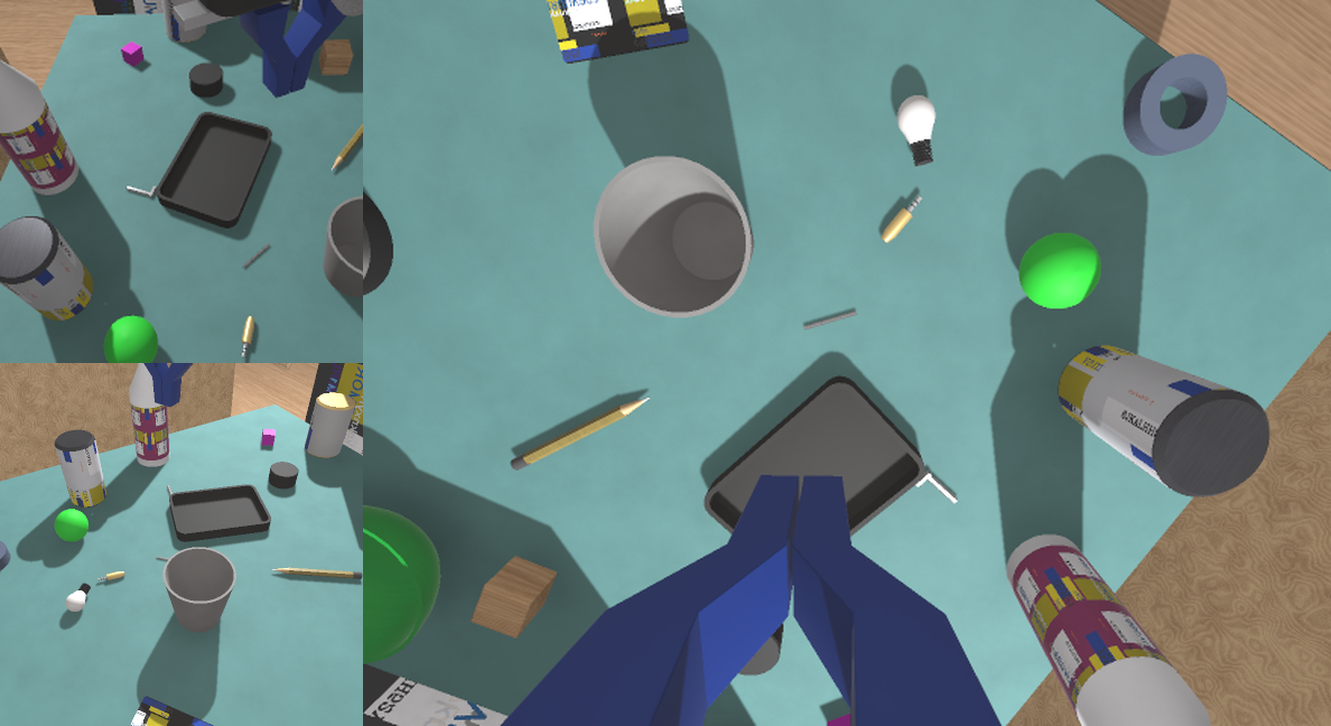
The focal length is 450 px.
- quick q: the can located at <1167, 419> under 50 cm from the cam? Return JSON.
- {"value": true}
- quick q: point <402, 44> under 74 cm from the cam? Return JSON.
- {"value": true}
- quick q: the cup located at <672, 237> under 14 cm from the cam? Return JSON.
- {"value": false}
